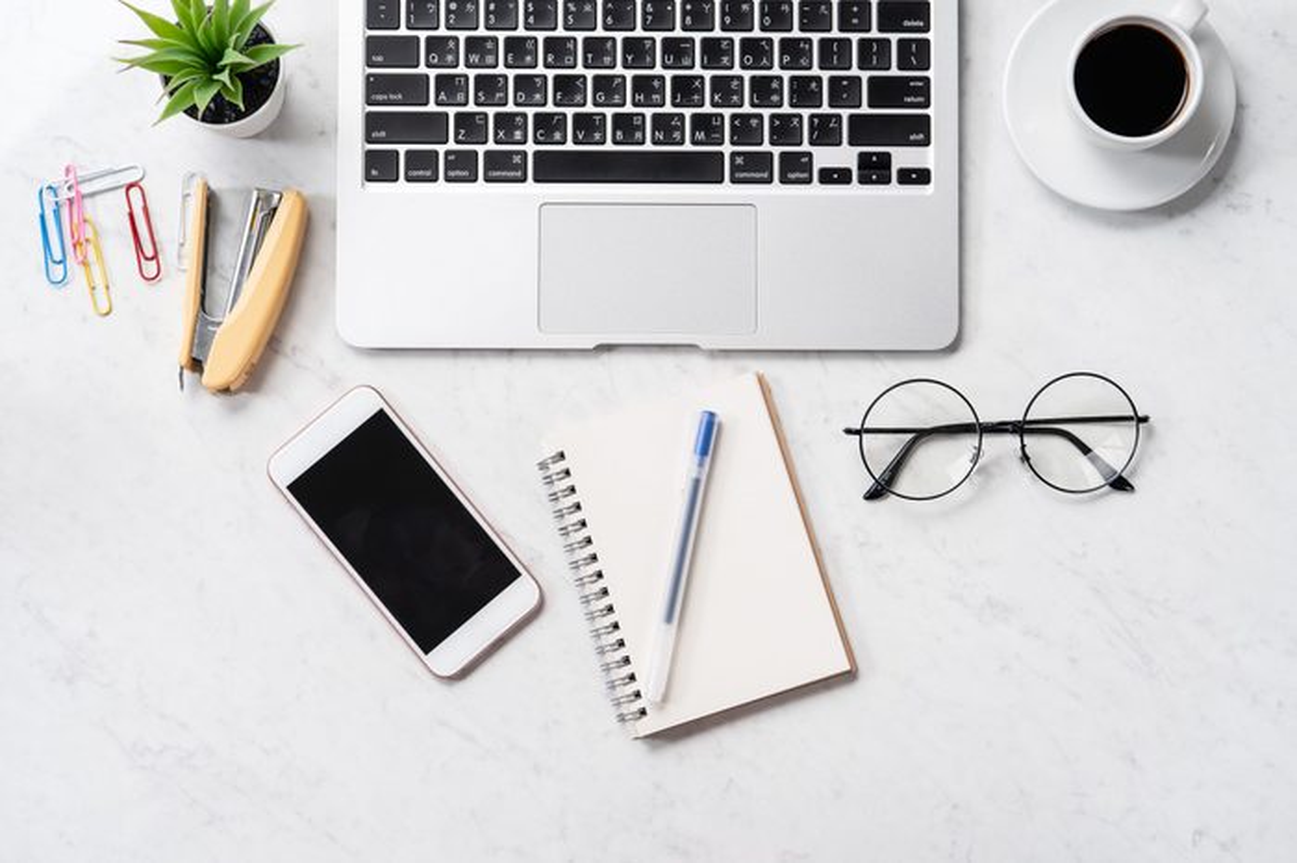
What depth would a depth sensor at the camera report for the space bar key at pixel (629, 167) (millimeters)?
~840 mm
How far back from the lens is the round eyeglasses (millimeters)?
~854 mm
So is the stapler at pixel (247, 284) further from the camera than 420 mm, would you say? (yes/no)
Yes
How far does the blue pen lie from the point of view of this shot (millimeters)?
~843 mm
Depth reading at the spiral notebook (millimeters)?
~848 mm
